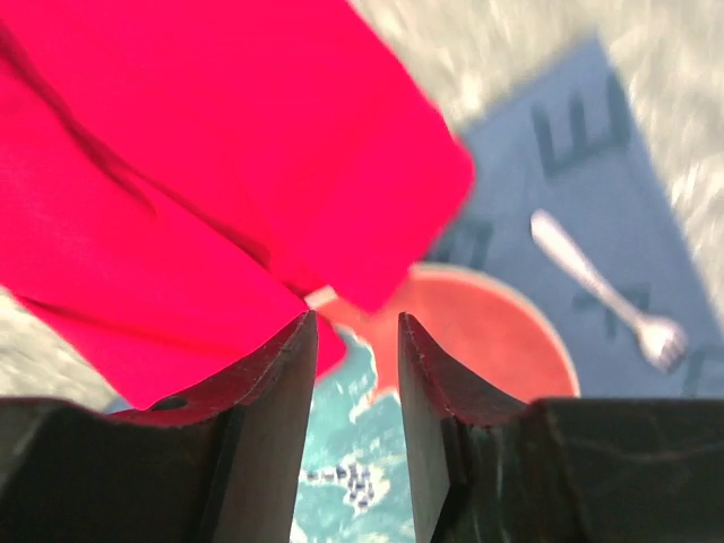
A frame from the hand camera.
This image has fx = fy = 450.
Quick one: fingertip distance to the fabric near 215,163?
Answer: About 133 millimeters.
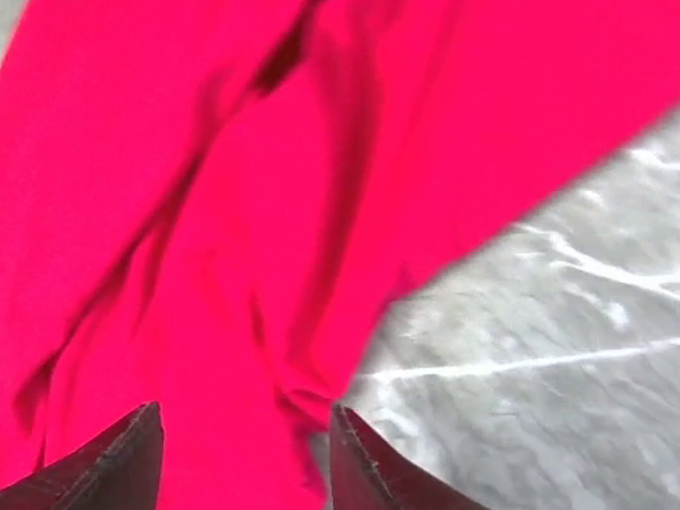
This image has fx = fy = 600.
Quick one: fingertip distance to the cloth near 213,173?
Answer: About 109 millimeters.
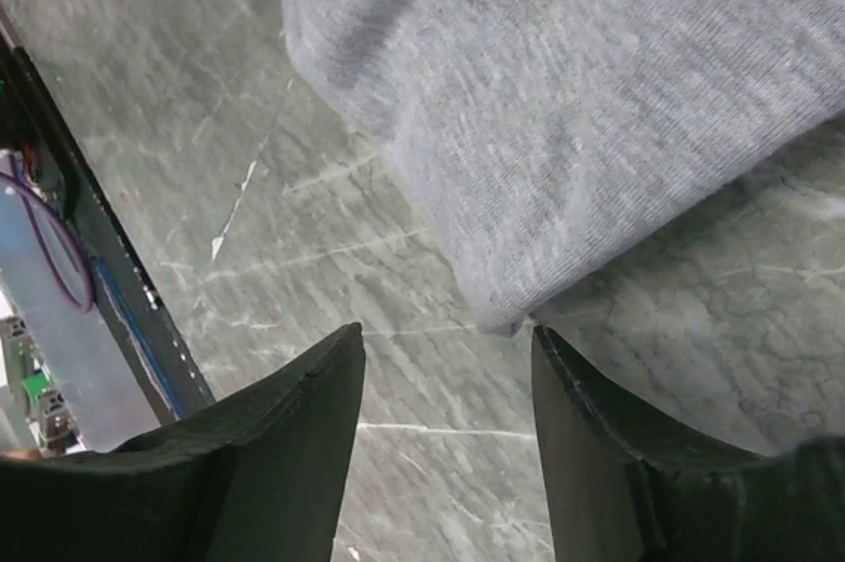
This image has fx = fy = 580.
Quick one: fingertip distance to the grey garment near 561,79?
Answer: About 70 millimeters.
